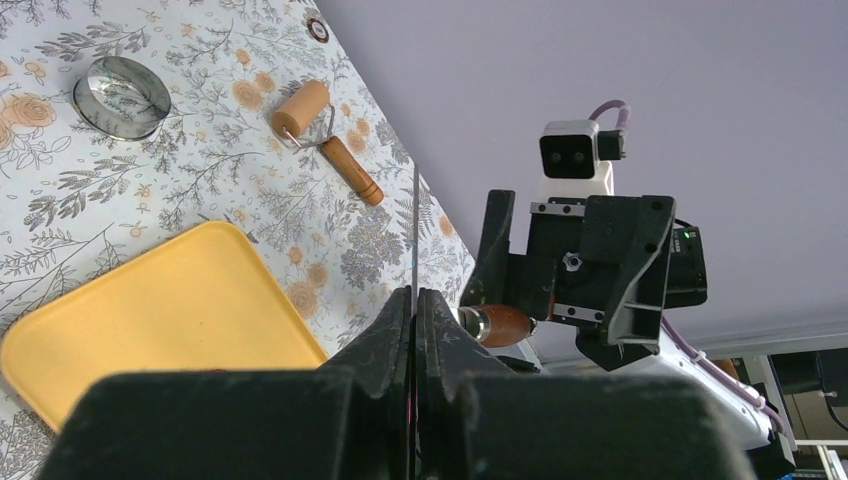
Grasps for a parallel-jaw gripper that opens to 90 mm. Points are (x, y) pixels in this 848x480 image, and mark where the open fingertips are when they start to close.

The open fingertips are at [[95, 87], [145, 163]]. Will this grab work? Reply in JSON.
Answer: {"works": false, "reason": "finger_hits_object"}

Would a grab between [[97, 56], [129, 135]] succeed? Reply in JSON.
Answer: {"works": true}

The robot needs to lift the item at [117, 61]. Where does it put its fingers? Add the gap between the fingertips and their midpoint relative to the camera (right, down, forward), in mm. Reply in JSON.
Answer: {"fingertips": [[102, 48], [142, 136]], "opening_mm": 89, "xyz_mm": [-291, -145, 407]}

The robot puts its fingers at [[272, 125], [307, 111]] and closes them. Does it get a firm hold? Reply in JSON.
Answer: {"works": false, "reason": "finger_hits_object"}

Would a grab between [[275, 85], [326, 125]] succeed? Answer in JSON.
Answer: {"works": true}

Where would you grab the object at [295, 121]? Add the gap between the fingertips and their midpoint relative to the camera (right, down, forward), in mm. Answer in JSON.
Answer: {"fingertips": [[279, 93], [312, 129]], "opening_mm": 60, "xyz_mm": [-174, -178, 575]}

